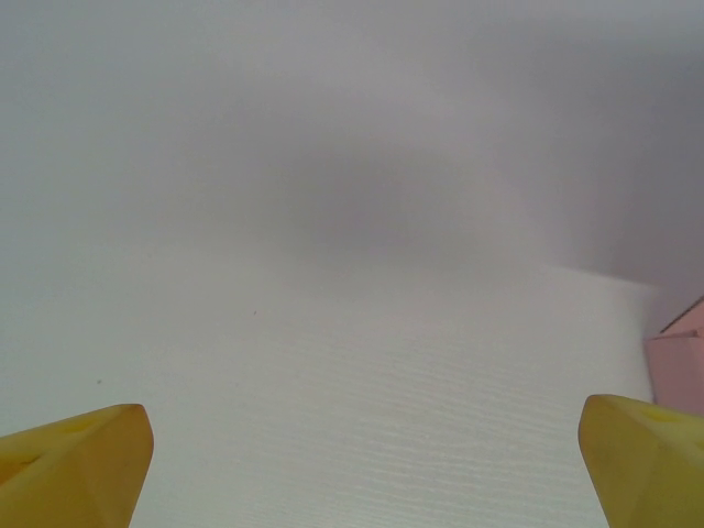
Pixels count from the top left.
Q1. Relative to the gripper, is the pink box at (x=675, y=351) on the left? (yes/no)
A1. no

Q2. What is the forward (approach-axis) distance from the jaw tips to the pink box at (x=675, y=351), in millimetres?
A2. 133

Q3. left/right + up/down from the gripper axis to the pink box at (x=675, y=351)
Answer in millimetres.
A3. right by 184, then down by 82

